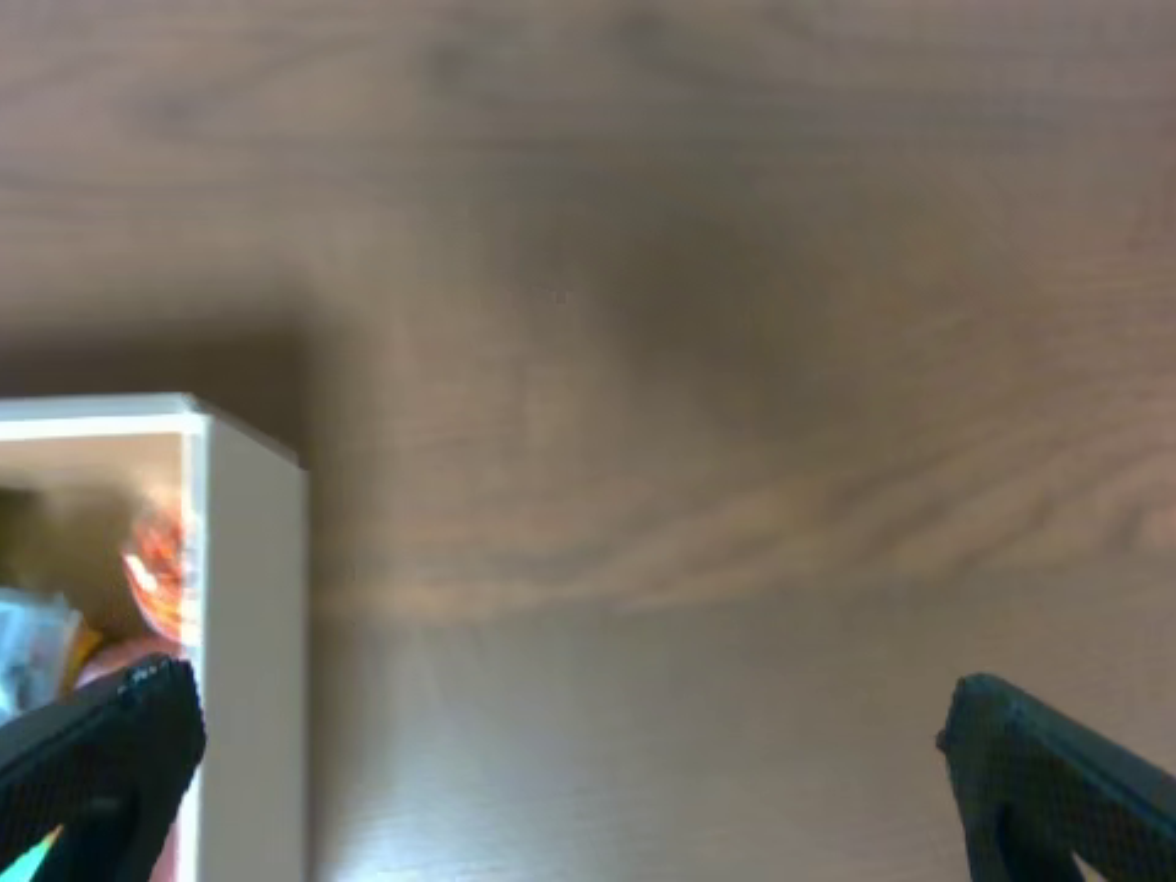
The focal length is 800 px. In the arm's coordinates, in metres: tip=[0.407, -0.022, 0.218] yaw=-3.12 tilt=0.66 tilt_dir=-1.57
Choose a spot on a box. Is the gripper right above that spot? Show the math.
Box: pixel (145, 461)
Spot straight below the gripper: (561, 658)
Gap right in the picture ≈ -0.153 m
Gap up in the picture ≈ 0.069 m
Picture right, in the arm's axes = (cos(yaw), sin(yaw)) = (cos(-3.12), sin(-3.12)) = (-1.000, -0.022)
Picture up, in the arm's axes = (-sin(yaw), cos(yaw)) = (0.022, -1.000)
Move = gap right * picture right + gap up * picture up = -0.153 * (-1.000, -0.022) + 0.069 * (0.022, -1.000) = (0.155, -0.066) m
Goal = tip + move = (0.407, -0.022) + (0.155, -0.066) = (0.562, -0.088) m
Distance to move = sqrt(0.155^2 + (-0.066)^2) = 0.168 m
Lined up (within 0.02 m)? 0.168 >= 0.02, so no
